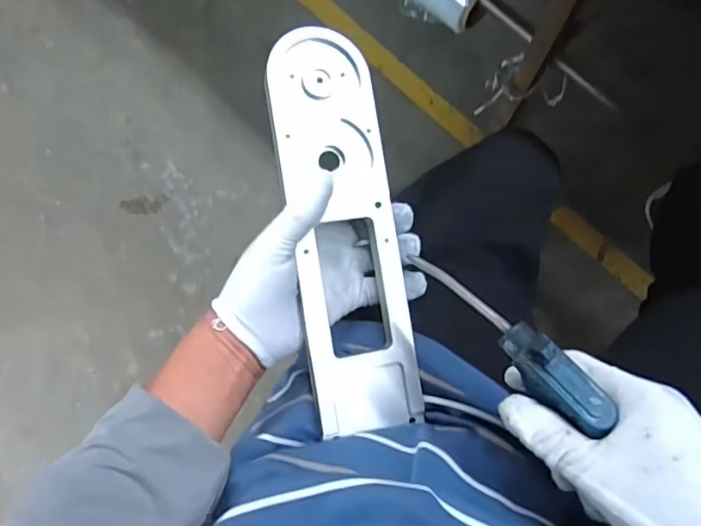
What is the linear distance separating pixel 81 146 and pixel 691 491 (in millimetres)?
1093

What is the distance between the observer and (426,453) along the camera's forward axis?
349mm

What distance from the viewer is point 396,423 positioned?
1.271 ft

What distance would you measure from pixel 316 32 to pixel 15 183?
0.934 meters

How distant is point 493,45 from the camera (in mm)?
852

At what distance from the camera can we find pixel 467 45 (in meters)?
0.880

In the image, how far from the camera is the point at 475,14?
2.515 ft

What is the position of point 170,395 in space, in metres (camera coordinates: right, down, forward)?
(-0.117, 0.087, 0.338)

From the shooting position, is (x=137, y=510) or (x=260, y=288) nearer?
(x=137, y=510)

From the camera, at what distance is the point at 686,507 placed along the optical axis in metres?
0.239

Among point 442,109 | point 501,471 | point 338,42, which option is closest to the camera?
point 501,471

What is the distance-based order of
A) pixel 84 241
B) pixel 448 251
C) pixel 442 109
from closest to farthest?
pixel 448 251, pixel 442 109, pixel 84 241

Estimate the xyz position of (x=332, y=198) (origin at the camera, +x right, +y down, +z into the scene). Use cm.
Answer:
(-1.3, -4.9, 39.4)

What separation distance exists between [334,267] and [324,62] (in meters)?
0.155

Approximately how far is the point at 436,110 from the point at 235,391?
724 millimetres

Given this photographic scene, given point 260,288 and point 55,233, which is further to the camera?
point 55,233

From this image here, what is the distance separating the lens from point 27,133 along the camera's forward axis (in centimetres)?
103.9

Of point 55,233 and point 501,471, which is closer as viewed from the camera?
point 501,471

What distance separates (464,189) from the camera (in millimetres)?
540

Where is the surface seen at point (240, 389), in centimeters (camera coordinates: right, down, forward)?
(-7.7, 8.9, 36.2)

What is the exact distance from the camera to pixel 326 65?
388 millimetres

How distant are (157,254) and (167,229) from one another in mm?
53

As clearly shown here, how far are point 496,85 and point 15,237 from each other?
964 mm
